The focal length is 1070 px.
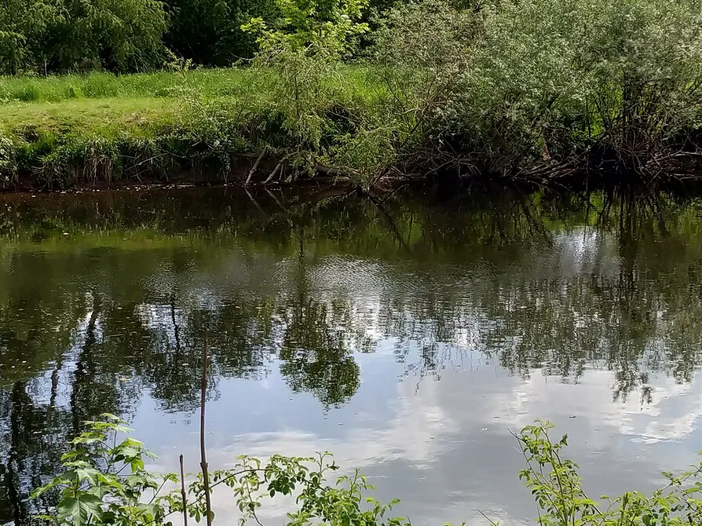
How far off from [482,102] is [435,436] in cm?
1753

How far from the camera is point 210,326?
1597 cm

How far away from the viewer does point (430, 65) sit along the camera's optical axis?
2804 centimetres

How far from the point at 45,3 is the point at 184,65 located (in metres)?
5.14

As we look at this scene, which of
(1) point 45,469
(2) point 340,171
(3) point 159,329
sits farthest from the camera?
(2) point 340,171

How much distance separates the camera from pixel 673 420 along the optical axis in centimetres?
1181

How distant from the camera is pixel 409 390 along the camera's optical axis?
13.1 metres

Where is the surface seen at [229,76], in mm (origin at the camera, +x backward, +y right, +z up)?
(-30072, -3462, 5270)

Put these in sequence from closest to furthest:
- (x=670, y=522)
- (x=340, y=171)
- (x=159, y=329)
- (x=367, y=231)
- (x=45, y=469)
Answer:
(x=670, y=522) → (x=45, y=469) → (x=159, y=329) → (x=367, y=231) → (x=340, y=171)

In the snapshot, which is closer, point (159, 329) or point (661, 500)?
point (661, 500)

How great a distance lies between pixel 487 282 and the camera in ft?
61.9

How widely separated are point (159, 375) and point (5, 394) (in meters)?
2.02

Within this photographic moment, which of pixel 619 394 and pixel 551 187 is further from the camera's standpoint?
pixel 551 187

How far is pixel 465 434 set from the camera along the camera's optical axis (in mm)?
11445

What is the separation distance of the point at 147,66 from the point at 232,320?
2179cm

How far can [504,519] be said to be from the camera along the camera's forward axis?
9261 millimetres

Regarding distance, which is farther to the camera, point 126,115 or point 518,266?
point 126,115

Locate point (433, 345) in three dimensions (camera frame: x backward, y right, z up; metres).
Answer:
(-15.18, 1.14, -1.16)

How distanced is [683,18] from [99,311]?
17006mm

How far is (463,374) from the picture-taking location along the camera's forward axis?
13.8 m

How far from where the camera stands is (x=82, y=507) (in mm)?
5393

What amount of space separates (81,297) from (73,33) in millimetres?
19037

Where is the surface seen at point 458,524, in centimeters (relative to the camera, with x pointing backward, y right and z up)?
(-914, 89, -221)
